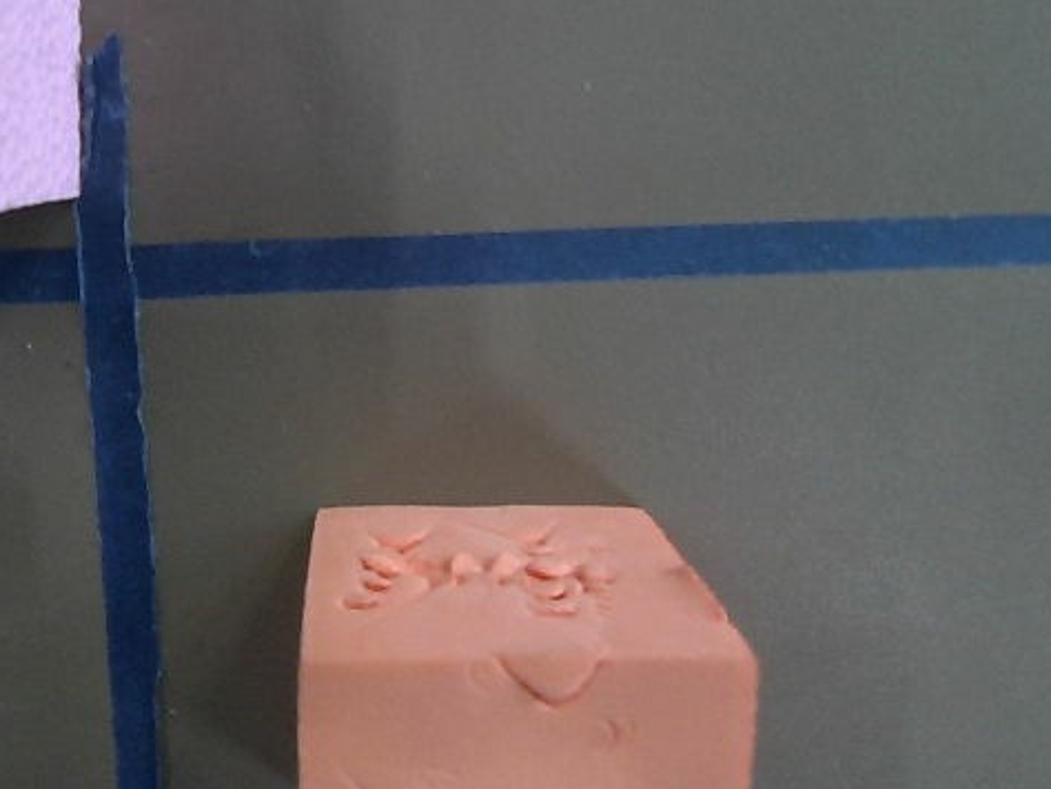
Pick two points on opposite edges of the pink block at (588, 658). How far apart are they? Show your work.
Actual span ~ 6.0 cm
Edge pixels: (302, 658), (752, 658)
Apparent span = 752 - 302 = 450 px
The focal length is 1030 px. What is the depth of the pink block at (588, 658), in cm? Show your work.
Depth = focal length * actual span / apparent span = 1030 * 6.0 / 450 = 13.7 cm
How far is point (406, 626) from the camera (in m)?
0.14
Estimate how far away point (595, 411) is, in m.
0.19
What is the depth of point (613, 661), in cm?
13.6
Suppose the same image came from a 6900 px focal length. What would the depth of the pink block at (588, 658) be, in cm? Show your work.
Depth = focal length * actual span / apparent span = 6900 * 6.0 / 450 = 92.0 cm
